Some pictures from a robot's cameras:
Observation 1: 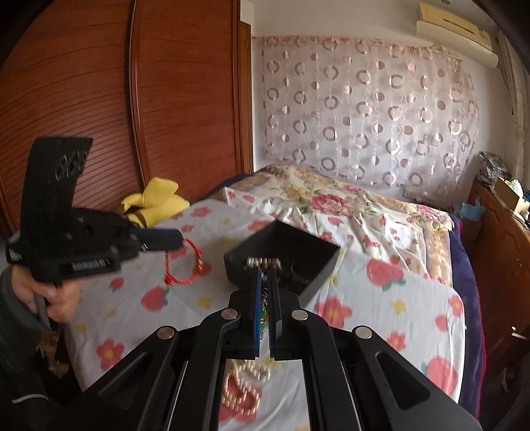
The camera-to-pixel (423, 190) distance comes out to 5.0 feet.
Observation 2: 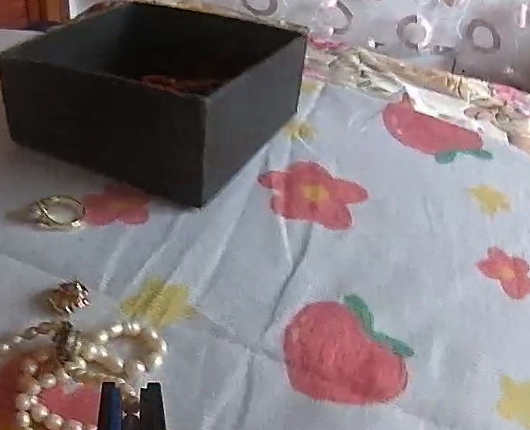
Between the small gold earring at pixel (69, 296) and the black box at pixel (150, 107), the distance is 0.3 feet.
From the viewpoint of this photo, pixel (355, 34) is 6.6 feet away.
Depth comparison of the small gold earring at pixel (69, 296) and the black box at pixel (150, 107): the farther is the black box.
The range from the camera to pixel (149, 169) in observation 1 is 2.7 feet.
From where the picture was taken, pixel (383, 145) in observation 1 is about 5.2 feet away.
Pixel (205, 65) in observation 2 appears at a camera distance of 1.1 feet.
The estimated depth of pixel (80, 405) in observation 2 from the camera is 0.5 feet.
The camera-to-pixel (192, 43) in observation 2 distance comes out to 1.0 feet.
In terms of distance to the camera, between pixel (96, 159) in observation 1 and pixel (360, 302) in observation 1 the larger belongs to pixel (96, 159) in observation 1.
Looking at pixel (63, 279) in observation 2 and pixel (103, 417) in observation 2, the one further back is pixel (63, 279) in observation 2.
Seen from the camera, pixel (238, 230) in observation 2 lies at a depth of 0.7 feet.
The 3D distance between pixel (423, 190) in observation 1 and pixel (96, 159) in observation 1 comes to 7.9 feet.
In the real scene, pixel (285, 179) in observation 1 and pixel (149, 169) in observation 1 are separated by 2.7 feet, point to point.
